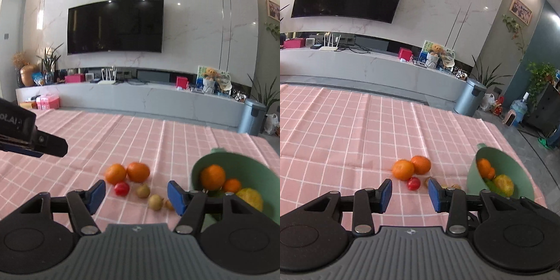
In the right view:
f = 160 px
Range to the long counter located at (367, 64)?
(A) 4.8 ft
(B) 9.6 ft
A
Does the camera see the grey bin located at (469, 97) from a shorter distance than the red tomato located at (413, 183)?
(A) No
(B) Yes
A
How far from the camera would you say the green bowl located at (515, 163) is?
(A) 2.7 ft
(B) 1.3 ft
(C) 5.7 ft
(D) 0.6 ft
B
